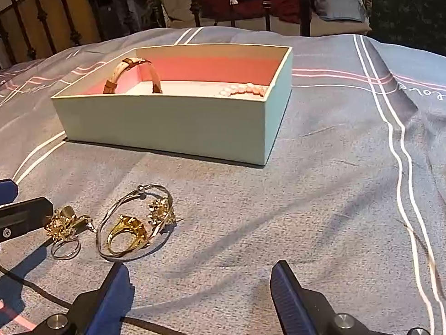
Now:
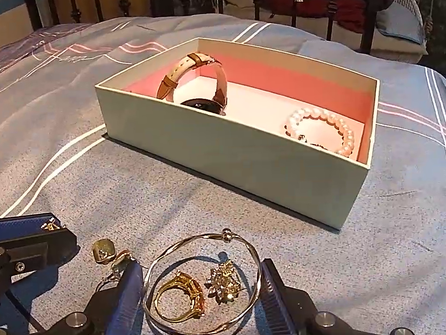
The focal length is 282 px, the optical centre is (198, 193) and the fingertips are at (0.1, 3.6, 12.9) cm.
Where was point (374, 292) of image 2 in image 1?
[297, 202]
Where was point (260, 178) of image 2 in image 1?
[189, 137]
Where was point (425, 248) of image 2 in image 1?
[349, 164]
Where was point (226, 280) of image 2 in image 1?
[163, 212]
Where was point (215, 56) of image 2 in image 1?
[146, 58]
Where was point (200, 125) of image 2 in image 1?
[136, 106]
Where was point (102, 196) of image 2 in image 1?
[65, 180]
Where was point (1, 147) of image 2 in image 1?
out of view
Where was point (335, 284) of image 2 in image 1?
[261, 202]
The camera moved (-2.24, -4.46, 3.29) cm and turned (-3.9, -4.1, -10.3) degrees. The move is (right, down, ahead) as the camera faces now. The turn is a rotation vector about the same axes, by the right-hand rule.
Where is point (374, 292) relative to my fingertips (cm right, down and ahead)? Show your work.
Same point in image 1: (297, 202)
Lens distortion: too large to triangulate
Depth: about 11.7 cm
Right of the camera: about 9.0 cm
Down from the camera: about 5.0 cm
Offset = (right, down, depth) - fingertips = (9.0, 5.0, 11.7) - (0.1, 3.6, 12.9) = (8.9, 1.4, -1.2) cm
Between the fingers? no
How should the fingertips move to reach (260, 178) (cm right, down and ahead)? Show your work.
Same point in image 1: (189, 137)
Lens distortion: small
Without the rotation = (189, 137) rotated by (3.9, 4.1, 10.3) degrees = (221, 118)
Parallax in y = 118 - 178 = -60 px
Pixels from centre = 118 - 193 = -75 px
Depth = (focal length * move down - pixels from centre * move ahead) / parallax = (282 * (-4.46) - (-75) * 3.29) / (-60) = (-1257.72 - (-246.75)) / (-60) = -1010.97 / (-60) = 16.8 cm
Right of the camera = (x - centre x) * depth / focal length = (260 - 198) * 16.8 / 282 = 3.7 cm
Down from the camera = (y - centre y) * depth / focal length = (178 - 193) * 16.8 / 282 = -0.9 cm
Offset = (right, down, depth) - fingertips = (3.7, -0.9, 16.8) - (0.1, 3.6, 12.9) = (3.6, -4.5, 3.9) cm
Between the fingers? no
